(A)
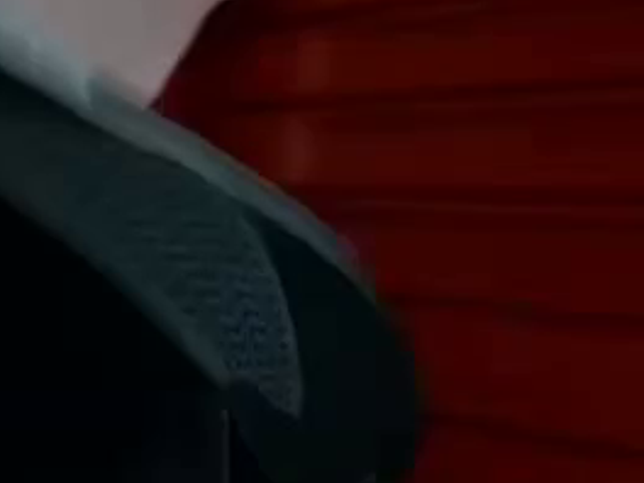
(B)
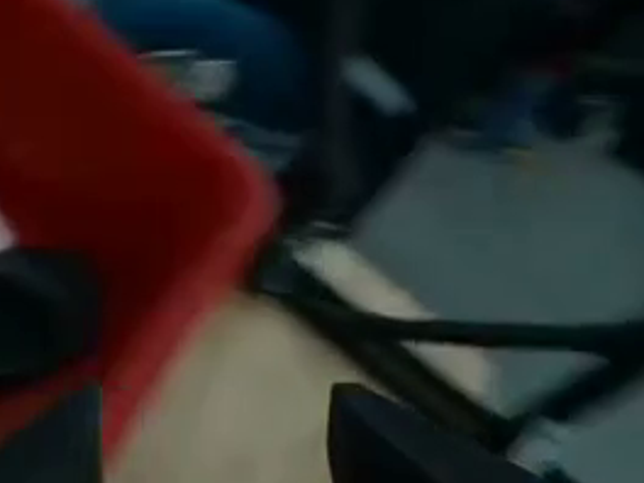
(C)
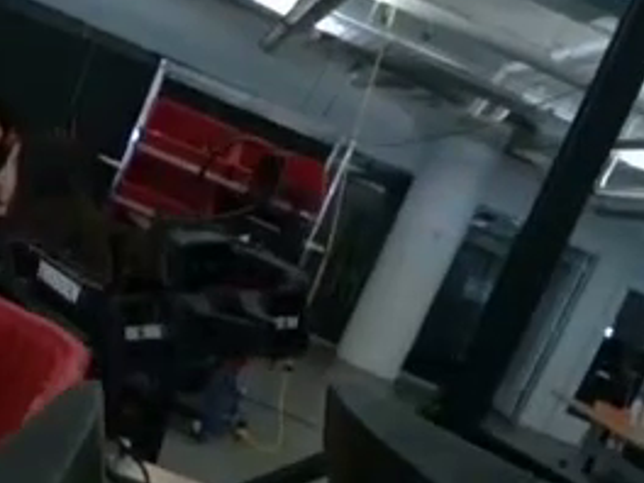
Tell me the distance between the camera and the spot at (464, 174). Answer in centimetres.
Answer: 604.9 cm
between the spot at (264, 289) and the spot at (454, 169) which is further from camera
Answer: the spot at (454, 169)
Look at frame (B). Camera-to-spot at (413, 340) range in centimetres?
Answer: 90.7 cm
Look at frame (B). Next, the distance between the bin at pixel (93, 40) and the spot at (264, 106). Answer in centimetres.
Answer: 134.0 cm
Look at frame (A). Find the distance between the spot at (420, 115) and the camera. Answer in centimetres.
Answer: 26.7 cm
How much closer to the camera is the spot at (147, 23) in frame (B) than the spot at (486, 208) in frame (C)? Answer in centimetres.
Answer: 426.6 cm
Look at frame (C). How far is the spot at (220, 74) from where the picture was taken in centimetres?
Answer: 519.4 cm
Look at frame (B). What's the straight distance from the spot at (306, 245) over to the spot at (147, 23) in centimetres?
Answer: 107.2 cm
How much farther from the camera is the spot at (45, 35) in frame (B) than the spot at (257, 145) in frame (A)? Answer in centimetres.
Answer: 33.6 cm
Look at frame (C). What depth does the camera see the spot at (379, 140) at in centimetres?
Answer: 579.8 cm
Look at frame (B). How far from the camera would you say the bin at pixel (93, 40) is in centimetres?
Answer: 62.6 cm
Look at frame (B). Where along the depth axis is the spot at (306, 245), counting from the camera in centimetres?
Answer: 95.6 cm
